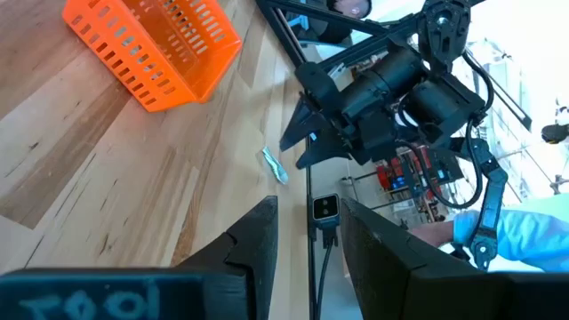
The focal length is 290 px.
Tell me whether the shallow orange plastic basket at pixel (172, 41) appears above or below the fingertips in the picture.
Above
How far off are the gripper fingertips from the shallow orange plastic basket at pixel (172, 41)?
About 0.284 m
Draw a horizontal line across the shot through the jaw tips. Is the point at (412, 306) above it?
No
